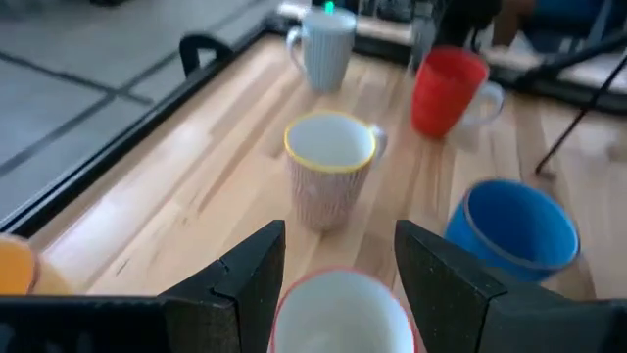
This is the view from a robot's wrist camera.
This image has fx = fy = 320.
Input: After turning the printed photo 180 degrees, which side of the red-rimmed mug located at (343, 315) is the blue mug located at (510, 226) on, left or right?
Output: left
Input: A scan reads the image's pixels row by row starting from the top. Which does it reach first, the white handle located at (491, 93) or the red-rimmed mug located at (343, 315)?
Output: the white handle
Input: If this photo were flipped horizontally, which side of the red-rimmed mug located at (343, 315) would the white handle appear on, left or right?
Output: left
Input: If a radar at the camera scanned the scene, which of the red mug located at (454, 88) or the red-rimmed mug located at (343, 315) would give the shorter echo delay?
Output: the red-rimmed mug
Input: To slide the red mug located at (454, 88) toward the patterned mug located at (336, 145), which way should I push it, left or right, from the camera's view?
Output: left
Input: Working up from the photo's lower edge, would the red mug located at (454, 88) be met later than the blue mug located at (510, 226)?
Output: yes
